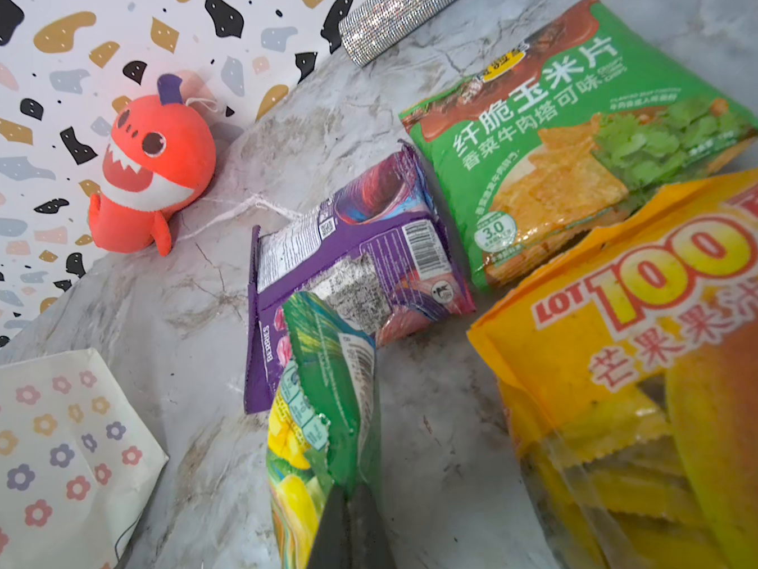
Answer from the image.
- Check whether the orange-yellow mango packet at column 694, row 363 lies right of the TCP. True or false?
- true
- Check whether the green packet at column 566, row 129 lies right of the TCP. True or false?
- true
- What's the distance between the gripper's fingertips and the purple packet at column 344, row 258? Use a full sentence.
- The Euclidean distance from the gripper fingertips to the purple packet at column 344, row 258 is 15 centimetres.
- How far does the hand need to go straight ahead to be even with the orange-yellow mango packet at column 694, row 363? Use a full sentence.
- Counting only the direction the gripper points, the orange-yellow mango packet at column 694, row 363 is ahead of the jaw tips by 2 centimetres.
- From the fingertips, how far forward (along the gripper axis) is the green packet at column 566, row 129? Use a full sentence.
- In the pointing direction, the distance still to close between the jaws and the green packet at column 566, row 129 is 15 centimetres.
